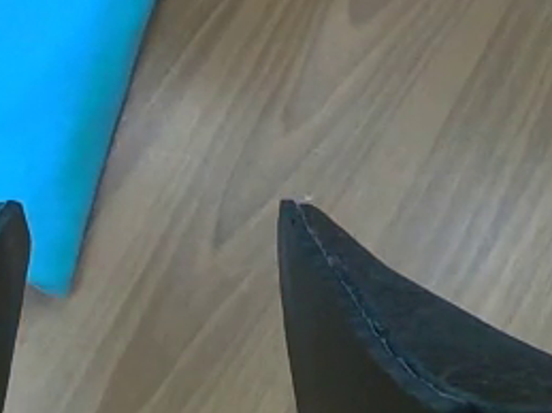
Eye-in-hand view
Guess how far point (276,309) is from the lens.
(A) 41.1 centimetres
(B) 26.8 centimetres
(B) 26.8 centimetres
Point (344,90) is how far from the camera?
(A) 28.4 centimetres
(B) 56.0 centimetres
(A) 28.4 centimetres
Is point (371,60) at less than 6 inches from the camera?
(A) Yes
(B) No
(B) No
